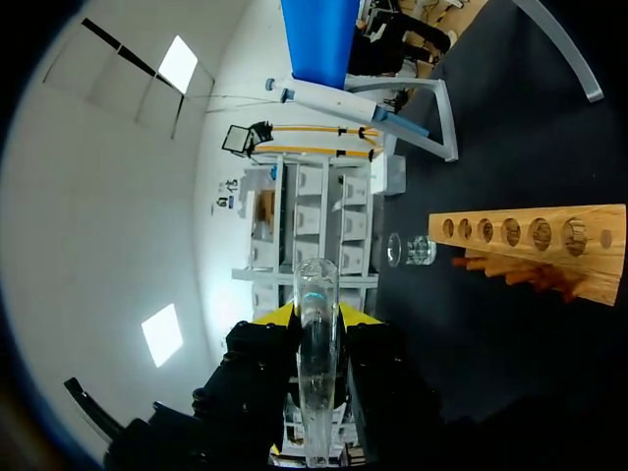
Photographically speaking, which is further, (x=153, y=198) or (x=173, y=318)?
(x=173, y=318)

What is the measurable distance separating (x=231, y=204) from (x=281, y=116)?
4.056ft

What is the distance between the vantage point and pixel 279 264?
81.99 inches

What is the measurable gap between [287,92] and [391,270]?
542 millimetres

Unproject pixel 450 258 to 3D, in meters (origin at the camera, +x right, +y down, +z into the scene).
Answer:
(0.231, 0.040, 0.295)

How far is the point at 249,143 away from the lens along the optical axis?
1.622 metres

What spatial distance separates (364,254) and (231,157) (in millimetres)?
1920

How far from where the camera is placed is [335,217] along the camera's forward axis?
2184 mm

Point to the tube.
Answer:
(318, 285)

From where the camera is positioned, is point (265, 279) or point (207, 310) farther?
point (207, 310)

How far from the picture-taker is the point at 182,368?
76.13 inches

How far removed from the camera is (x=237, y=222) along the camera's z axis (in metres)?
2.388

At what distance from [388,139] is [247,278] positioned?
5.839 feet

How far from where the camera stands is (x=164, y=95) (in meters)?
1.369

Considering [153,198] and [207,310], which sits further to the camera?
[207,310]

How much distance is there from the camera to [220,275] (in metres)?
2.475

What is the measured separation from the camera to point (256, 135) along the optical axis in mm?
1859

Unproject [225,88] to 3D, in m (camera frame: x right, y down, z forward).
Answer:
(-1.276, -2.071, 2.211)

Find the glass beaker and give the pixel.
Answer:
(409, 251)
